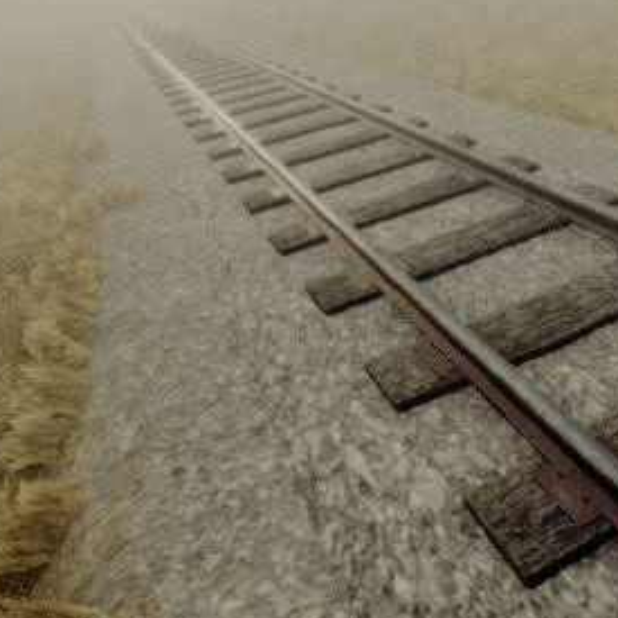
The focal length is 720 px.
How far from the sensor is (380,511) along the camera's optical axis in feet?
10.9

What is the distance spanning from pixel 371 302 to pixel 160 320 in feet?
5.88

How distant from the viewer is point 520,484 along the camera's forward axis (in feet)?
10.2

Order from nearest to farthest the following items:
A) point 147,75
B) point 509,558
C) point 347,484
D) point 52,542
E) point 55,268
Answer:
point 509,558, point 347,484, point 52,542, point 55,268, point 147,75

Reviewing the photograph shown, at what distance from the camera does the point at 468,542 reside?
9.87 feet

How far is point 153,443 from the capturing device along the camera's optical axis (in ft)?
14.7

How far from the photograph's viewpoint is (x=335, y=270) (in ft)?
18.0

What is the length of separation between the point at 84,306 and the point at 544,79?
773 centimetres

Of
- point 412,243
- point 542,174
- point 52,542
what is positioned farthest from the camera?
point 542,174

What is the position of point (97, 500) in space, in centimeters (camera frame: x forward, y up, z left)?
(432, -94, 106)

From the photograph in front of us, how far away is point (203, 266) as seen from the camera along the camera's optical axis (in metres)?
6.61

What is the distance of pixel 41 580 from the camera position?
14.1ft

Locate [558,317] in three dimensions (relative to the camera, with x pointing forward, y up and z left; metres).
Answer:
(4.05, -0.05, -1.44)

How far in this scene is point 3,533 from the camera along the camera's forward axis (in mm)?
4357

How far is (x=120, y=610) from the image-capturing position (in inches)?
140

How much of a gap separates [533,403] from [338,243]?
9.16ft

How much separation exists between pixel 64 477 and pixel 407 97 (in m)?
7.77

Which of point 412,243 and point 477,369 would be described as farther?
point 412,243

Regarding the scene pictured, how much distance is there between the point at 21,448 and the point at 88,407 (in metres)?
0.42

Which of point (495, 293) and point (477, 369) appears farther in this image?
point (495, 293)

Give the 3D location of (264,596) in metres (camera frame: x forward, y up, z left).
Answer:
(3.31, -1.13, 0.14)

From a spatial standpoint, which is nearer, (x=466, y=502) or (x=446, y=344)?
(x=466, y=502)

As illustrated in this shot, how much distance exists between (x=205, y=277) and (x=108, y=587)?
121 inches
